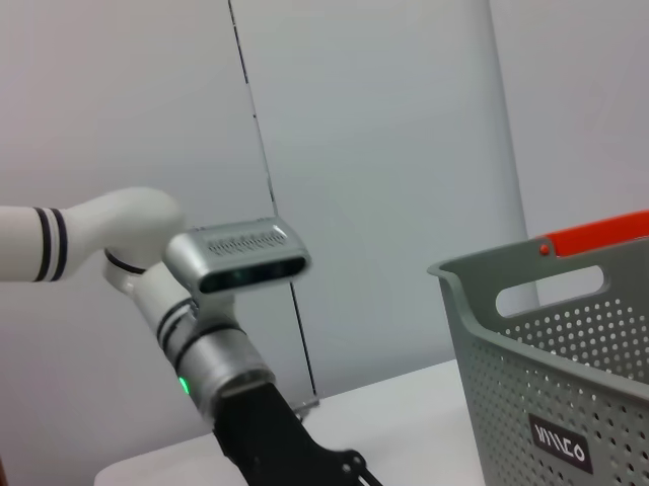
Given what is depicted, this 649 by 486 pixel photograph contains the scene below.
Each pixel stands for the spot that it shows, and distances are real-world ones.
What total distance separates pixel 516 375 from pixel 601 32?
49.4 cm

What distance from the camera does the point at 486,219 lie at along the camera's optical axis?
36.26 inches

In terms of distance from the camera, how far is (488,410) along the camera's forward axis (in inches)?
18.11

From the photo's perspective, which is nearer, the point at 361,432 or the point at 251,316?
the point at 361,432

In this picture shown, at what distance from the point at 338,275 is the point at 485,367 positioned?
0.460 metres

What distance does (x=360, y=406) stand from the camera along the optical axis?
2.501ft

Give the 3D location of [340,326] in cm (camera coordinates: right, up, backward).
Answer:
(1.4, -12.0, -89.6)

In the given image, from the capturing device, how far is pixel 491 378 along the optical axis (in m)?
0.438

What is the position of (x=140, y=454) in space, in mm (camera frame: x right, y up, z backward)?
(-257, -284, -837)

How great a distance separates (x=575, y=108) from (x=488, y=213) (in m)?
0.202

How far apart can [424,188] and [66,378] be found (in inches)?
21.81

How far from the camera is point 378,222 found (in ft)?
2.925

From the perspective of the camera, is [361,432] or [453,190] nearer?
[361,432]

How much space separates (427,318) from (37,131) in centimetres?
59.1

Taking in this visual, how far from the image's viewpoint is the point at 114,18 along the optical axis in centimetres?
79.3

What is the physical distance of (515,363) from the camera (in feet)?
1.300

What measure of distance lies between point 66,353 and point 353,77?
53.6cm

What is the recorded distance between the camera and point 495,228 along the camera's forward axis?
0.925m

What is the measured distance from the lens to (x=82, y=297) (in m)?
0.809

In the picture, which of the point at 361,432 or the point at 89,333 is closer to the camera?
the point at 361,432

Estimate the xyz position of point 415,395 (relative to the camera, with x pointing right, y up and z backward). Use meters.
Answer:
(0.105, -0.188, -0.764)
